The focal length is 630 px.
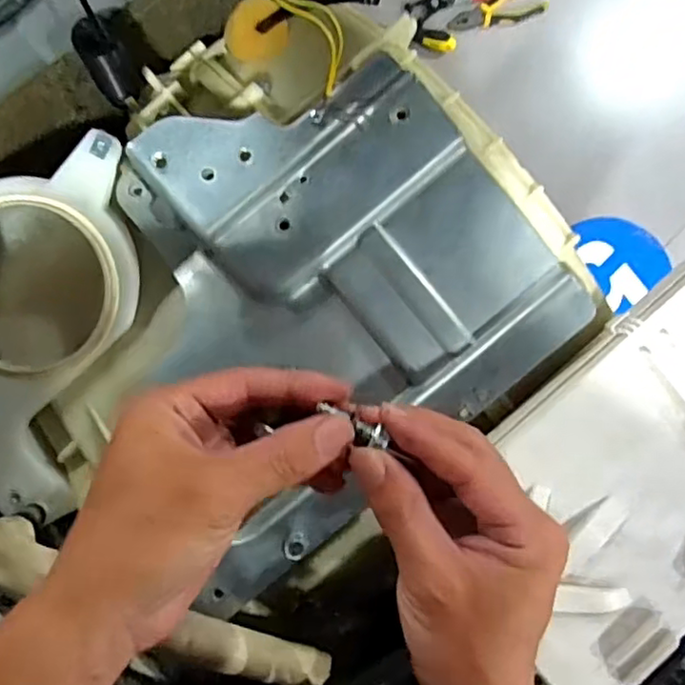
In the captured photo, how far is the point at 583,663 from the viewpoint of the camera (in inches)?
14.43

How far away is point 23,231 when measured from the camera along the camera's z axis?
46.9 centimetres

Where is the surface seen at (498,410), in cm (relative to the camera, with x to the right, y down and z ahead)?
(10.0, 4.3, 40.6)

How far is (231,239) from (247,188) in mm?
34

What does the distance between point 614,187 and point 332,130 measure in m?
0.953

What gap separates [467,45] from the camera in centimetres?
101.2

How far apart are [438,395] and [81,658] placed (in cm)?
23.8

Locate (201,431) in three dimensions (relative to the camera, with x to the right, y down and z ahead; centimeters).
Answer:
(-5.6, 3.5, 24.9)

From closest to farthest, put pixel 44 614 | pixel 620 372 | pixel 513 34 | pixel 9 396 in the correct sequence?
pixel 44 614
pixel 620 372
pixel 9 396
pixel 513 34

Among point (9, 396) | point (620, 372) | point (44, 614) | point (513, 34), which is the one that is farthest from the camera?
point (513, 34)

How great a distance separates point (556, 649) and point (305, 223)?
284mm

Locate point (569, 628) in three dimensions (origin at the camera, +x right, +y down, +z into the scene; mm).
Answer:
(129, 162, 367)

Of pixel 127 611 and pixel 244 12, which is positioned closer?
pixel 127 611

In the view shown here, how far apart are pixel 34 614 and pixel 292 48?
35.7cm

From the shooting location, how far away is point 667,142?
44.88 inches

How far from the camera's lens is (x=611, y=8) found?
3.860 ft

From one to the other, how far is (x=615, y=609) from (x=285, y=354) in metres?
0.240

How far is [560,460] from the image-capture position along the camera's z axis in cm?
35.9

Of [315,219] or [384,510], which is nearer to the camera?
[384,510]

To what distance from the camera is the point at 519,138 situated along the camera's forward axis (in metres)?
1.037

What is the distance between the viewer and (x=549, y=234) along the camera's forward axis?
0.388 meters

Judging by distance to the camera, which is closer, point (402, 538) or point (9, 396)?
point (402, 538)

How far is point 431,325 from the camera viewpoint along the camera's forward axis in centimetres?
38.3
